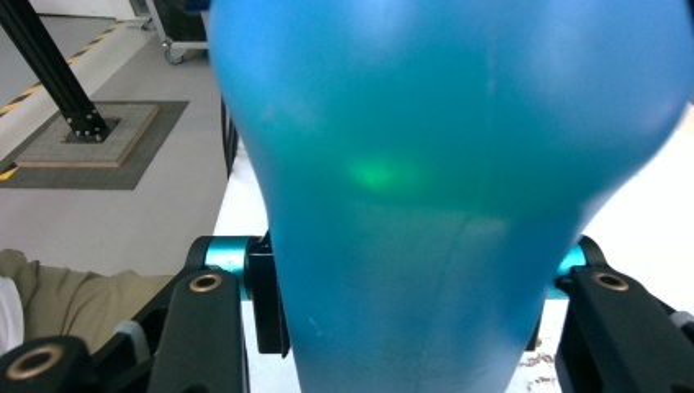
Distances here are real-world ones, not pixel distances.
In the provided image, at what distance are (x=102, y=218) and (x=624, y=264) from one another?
137.6cm

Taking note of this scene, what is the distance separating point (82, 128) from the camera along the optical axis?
143.3 cm

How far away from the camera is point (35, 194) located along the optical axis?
49.78 inches

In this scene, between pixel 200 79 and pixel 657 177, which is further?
pixel 200 79

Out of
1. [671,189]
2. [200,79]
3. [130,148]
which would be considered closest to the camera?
[671,189]

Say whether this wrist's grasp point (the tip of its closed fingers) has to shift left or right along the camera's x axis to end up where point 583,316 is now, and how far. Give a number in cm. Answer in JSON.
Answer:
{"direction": "right", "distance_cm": 3.5}

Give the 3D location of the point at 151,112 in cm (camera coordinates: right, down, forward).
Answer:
(-89.6, -38.5, 162.5)

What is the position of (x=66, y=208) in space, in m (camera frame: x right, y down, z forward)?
(-0.965, 0.044, 1.215)

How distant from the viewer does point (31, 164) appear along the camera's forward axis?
4.488 feet

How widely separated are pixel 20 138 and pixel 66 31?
50.81 inches

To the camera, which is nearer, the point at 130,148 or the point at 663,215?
the point at 663,215

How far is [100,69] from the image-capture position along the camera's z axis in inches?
77.01

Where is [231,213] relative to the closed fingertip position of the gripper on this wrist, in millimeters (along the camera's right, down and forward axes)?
(-114, 10, 215)

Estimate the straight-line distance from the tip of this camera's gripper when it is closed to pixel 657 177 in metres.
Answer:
0.387

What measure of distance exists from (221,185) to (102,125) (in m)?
0.652

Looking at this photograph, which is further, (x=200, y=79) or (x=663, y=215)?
(x=200, y=79)

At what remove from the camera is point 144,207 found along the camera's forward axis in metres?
1.216

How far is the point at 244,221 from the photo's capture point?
1.051ft

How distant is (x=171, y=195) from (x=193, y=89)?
0.787 metres

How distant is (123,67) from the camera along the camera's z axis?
1975 millimetres

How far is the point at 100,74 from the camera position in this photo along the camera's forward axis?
75.34 inches

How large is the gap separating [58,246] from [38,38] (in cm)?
69.6

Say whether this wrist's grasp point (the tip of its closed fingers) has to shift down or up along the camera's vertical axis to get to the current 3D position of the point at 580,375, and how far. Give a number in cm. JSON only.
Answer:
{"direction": "down", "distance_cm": 2.9}

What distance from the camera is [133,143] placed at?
1.459 meters

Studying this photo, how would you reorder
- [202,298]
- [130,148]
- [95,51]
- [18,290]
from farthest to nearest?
1. [95,51]
2. [130,148]
3. [18,290]
4. [202,298]

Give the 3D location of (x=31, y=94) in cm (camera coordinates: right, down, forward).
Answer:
(-154.6, -50.1, 173.7)

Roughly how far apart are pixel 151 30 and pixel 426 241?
2908 millimetres
